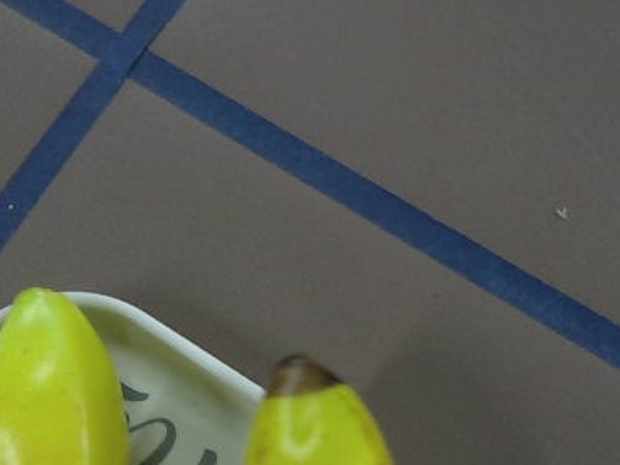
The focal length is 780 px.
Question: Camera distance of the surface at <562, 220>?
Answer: 20.6cm

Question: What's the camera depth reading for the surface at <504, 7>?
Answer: 22.0cm

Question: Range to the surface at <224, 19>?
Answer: 22.3cm

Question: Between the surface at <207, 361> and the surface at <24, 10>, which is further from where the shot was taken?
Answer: the surface at <24, 10>

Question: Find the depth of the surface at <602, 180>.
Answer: 20.8cm

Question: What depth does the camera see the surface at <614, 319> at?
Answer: 20.0cm

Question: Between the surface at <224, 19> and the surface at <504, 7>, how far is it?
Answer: 8.1cm

